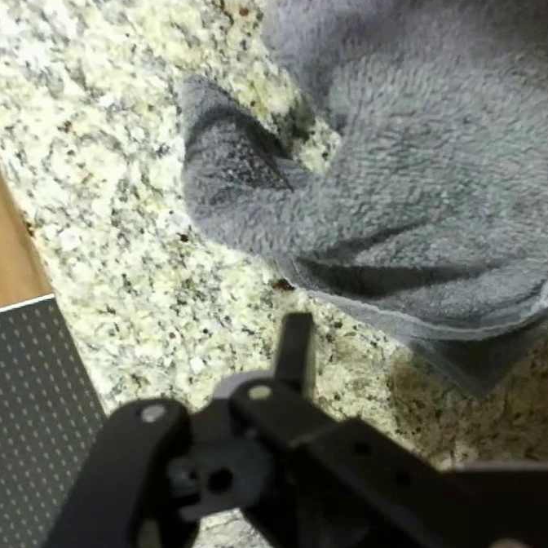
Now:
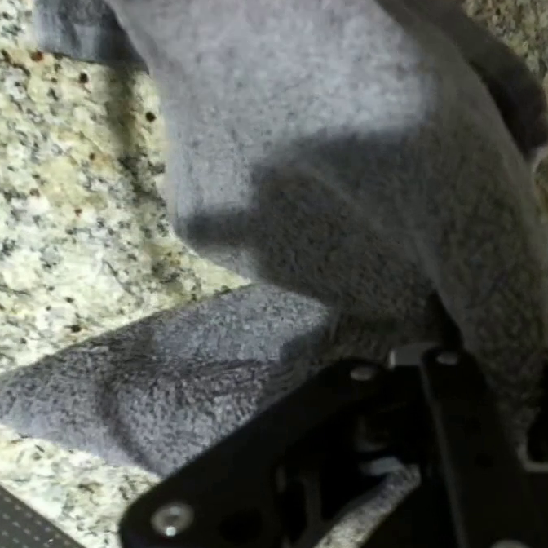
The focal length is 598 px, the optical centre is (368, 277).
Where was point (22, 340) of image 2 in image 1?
[141, 230]
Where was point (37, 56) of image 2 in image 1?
[243, 12]
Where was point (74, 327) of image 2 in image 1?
[183, 236]
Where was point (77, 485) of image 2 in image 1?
[129, 373]
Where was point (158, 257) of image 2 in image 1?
hidden
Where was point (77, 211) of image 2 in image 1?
hidden
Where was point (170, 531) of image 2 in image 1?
on the gripper
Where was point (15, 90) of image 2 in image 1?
[218, 31]
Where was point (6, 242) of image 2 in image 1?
[162, 146]
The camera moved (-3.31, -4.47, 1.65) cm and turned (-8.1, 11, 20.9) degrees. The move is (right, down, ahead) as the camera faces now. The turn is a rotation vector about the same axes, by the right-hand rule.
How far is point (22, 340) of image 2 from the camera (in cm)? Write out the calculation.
Match in image 1: (141, 230)
Lens distortion: small
With the camera's turn undone = (141, 230) rotated by (8.1, -11, -20.9) degrees = (-22, 253)
Parallax in y = 253 - 340 = -87 px
Pixels from centre = 253 - 277 = -24 px
Depth = (focal length × move down - pixels from centre × move ahead) / parallax = (598 × (-4.47) - (-24) × 1.65) / (-87) = (-2673.06 - (-39.6)) / (-87) = -2633.46 / (-87) = 30.3 cm
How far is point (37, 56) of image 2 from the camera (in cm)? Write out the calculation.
Match in image 1: (243, 12)
Lens distortion: small
With the camera's turn undone = (243, 12) rotated by (8.1, -11, -20.9) degrees = (-16, -25)
Parallax in y = -25 - 56 = -81 px
Pixels from centre = -25 - 277 = -302 px
Depth = (focal length × move down - pixels from centre × move ahead) / parallax = (598 × (-4.47) - (-302) × 1.65) / (-81) = (-2673.06 - (-498.3)) / (-81) = -2174.76 / (-81) = 26.8 cm
